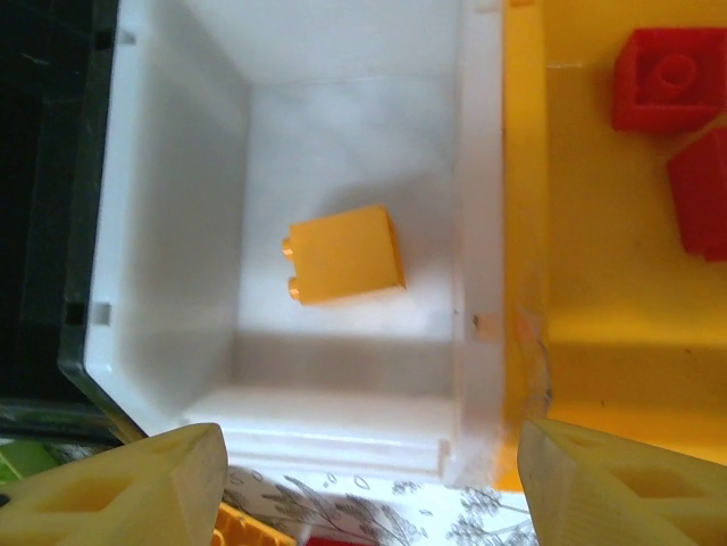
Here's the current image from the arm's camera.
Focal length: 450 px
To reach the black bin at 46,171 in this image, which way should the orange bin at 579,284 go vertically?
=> up
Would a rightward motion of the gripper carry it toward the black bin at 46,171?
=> no
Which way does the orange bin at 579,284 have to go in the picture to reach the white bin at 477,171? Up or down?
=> up
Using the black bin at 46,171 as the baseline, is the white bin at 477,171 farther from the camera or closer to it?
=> closer
